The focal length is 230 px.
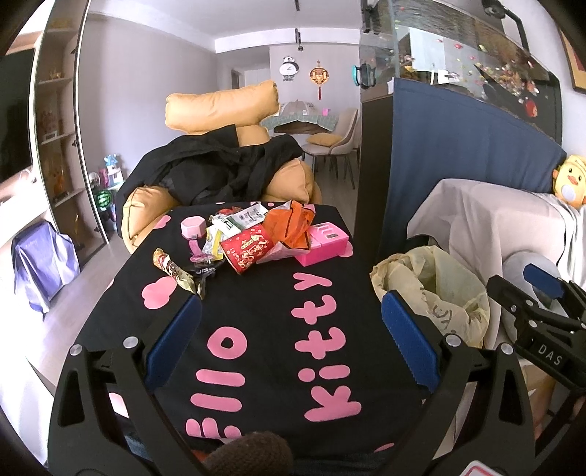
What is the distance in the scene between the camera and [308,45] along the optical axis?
3.257 m

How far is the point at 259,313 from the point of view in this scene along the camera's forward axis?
33.5 cm

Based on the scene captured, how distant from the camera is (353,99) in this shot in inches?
146.36

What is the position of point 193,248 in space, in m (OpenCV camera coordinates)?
(-0.203, 0.030, 0.443)

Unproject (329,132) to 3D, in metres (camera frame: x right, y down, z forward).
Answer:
(0.442, -1.169, 2.375)

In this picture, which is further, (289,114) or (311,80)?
(311,80)

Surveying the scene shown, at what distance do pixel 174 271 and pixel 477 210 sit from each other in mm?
625

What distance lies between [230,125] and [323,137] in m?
1.540

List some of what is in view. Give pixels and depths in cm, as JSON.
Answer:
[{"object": "table", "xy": [256, 315], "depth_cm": 33.2}]

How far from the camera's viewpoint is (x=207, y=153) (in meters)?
0.766

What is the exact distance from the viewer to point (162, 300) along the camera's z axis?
0.336 metres

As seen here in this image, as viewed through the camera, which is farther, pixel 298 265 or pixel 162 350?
pixel 298 265

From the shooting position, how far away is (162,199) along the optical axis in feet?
2.407

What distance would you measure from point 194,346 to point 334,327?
207 millimetres

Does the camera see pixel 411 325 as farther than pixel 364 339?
No

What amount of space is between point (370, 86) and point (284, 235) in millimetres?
739

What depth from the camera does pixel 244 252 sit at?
0.384 m

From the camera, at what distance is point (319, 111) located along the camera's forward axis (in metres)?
2.568
